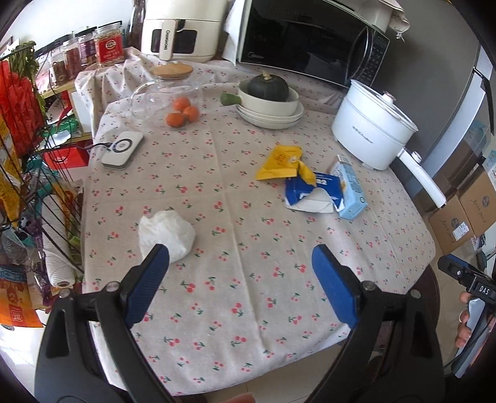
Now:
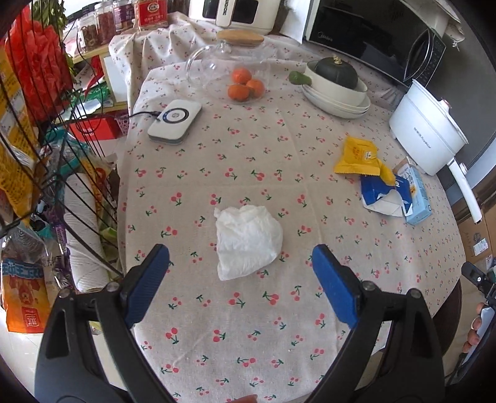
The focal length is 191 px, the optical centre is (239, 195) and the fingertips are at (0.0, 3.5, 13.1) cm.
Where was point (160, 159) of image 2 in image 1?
[109, 181]
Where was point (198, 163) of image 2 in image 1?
[136, 183]
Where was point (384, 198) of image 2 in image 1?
[308, 197]
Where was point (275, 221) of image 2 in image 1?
[186, 223]
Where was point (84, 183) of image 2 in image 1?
[56, 203]
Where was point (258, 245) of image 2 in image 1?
[168, 241]
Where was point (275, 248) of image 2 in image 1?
[183, 244]
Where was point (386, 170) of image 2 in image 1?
[305, 170]
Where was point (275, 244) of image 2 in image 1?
[182, 240]
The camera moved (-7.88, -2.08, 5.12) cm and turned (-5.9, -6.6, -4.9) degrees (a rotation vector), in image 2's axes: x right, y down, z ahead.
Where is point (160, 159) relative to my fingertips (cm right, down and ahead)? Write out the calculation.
Same point in image 1: (109, 181)
Lens distortion: too large to triangulate
Depth ~ 24.0 cm
Right of the camera ~ -10.8 cm
Down from the camera ~ -4.9 cm
Offset = (right, down, depth) - fingertips = (-10.8, -4.9, 24.0) - (0.0, 3.5, 13.1) = (-10.8, -8.4, 10.9) cm
Between the fingers? no
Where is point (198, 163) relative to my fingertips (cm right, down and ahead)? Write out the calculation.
Same point in image 1: (136, 183)
Lens distortion: too large to triangulate
Depth ~ 24.3 cm
Right of the camera ~ -5.3 cm
Down from the camera ~ -4.2 cm
Offset = (right, down, depth) - fingertips = (-5.3, -4.2, 24.3) - (0.0, 3.5, 13.1) = (-5.3, -7.7, 11.2) cm
Between the fingers? no
